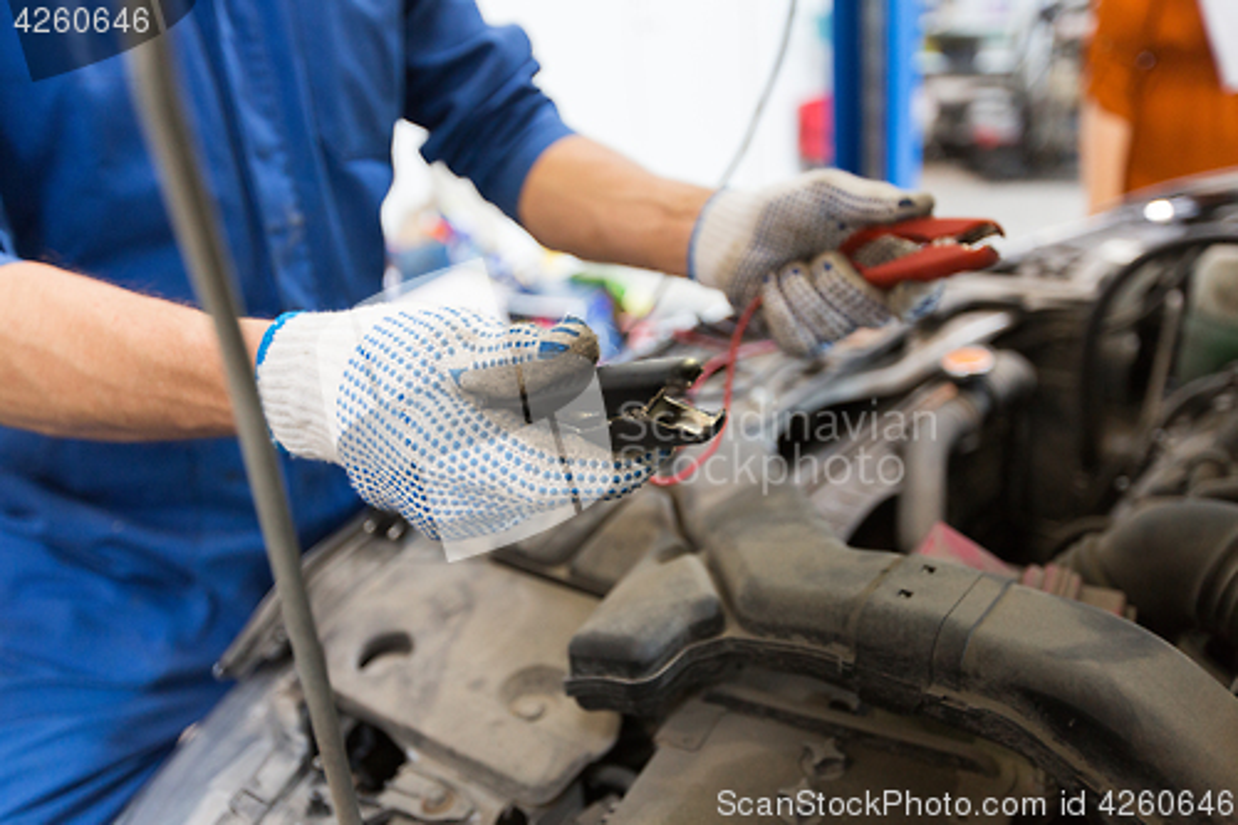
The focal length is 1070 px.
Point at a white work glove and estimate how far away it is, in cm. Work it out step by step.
Position in the image: (437, 422)
Edges: (258, 357), (640, 481)
Span in the image = √((640 − 258)² + (481 − 357)²) = 402 px
Actual span ≈ 19.0 cm
Depth = focal length × actual span / span in the image = 1070 × 19.0 / 402 = 50.6 cm
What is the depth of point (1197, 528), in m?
0.622
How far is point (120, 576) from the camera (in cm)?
68.3
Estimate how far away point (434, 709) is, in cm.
63.1
